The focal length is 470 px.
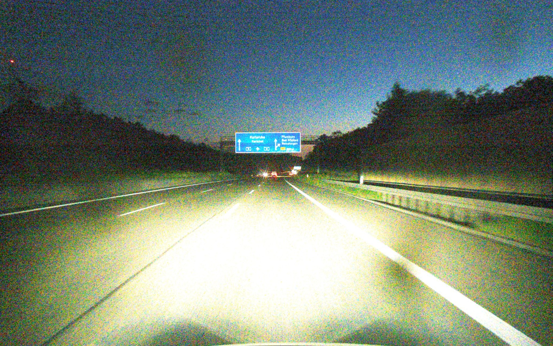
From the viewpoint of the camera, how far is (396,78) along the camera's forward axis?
48167 millimetres

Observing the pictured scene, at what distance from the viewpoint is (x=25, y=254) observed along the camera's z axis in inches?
329

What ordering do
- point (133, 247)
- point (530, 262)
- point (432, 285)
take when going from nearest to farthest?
point (432, 285) < point (530, 262) < point (133, 247)

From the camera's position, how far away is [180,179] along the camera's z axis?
163 ft

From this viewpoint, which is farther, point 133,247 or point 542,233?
point 542,233

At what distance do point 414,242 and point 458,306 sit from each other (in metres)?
5.20

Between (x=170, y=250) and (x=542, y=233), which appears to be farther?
(x=542, y=233)

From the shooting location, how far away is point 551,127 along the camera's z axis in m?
13.0

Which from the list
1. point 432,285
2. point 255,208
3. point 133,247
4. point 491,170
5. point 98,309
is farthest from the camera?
point 255,208

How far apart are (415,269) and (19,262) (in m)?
6.56

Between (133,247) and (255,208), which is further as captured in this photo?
(255,208)

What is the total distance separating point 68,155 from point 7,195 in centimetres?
6275

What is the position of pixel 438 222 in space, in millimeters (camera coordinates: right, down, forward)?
(5094, 1602, 15078)

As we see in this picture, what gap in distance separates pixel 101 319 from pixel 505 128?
573 inches

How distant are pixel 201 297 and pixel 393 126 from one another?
140ft

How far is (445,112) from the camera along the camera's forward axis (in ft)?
149

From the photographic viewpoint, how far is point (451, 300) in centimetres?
569

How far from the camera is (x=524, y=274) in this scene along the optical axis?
7.30 meters

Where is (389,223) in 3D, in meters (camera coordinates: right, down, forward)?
(3.40, 1.58, 14.52)

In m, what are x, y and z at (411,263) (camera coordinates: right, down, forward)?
(2.27, 1.54, 8.11)

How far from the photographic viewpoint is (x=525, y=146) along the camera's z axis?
14385 mm

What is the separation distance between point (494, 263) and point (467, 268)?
73 centimetres

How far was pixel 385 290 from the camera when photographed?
20.1ft
